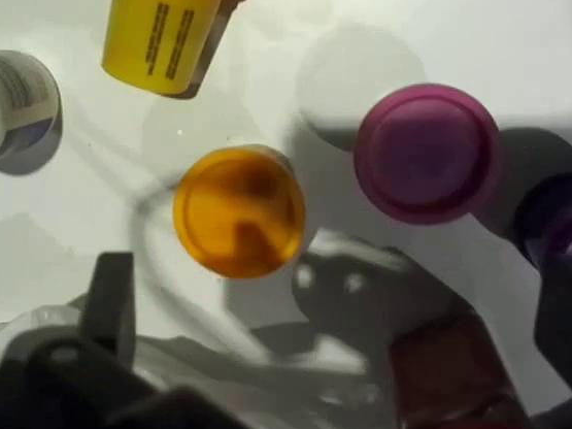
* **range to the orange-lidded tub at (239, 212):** 29 cm
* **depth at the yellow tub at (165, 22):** 29 cm
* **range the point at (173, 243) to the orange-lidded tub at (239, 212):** 7 cm
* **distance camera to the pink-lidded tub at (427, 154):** 29 cm
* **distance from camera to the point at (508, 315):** 35 cm
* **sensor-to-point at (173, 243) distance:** 35 cm
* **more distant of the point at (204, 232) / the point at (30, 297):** the point at (30, 297)
